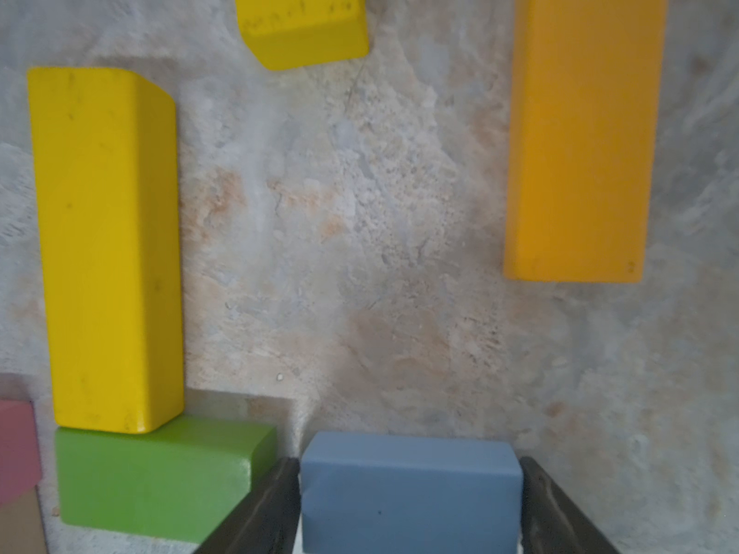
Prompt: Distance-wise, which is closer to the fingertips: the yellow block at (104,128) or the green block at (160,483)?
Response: green block

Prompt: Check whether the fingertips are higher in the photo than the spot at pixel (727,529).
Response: yes

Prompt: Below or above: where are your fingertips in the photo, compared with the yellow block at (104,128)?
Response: below

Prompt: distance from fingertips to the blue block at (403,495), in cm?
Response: 1.3

